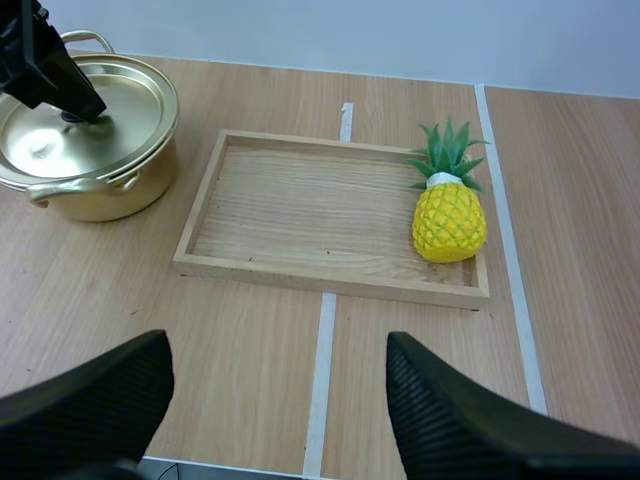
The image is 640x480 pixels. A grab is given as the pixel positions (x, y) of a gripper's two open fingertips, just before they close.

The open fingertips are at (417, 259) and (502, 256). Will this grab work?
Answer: No

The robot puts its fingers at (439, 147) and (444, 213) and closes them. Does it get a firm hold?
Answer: No

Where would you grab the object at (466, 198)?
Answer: [[407, 182], [487, 182]]

